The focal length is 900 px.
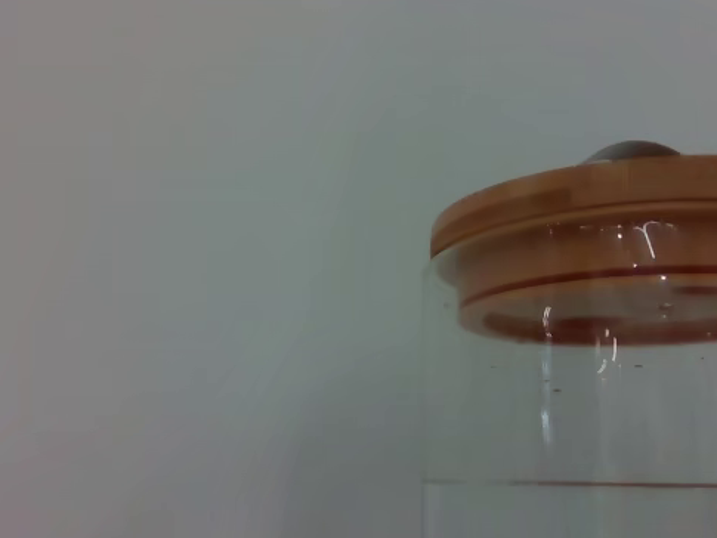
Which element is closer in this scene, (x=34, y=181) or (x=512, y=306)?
(x=512, y=306)

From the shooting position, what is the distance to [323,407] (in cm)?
40.3

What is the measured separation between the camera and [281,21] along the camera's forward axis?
0.450 metres

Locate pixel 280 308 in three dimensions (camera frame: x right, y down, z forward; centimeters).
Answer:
(-3.6, 1.8, 41.3)

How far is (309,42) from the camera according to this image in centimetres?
44.8

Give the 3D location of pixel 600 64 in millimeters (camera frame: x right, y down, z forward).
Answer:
(123, -103, 458)

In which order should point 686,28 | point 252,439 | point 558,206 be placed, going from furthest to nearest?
point 686,28, point 252,439, point 558,206

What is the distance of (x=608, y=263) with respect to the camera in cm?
25.6

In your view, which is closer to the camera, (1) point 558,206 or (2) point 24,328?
(1) point 558,206

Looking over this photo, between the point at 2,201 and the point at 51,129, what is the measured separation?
0.040 metres

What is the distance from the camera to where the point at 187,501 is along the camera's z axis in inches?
15.31

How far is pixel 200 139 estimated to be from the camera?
43.1 cm

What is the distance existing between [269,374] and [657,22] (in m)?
0.267

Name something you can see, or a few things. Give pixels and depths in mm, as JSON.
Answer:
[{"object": "wooden lid", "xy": [648, 209], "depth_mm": 249}]

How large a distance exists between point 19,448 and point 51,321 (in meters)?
0.056

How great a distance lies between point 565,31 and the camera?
46.1 centimetres

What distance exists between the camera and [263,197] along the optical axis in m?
0.426

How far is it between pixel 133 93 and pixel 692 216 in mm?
280
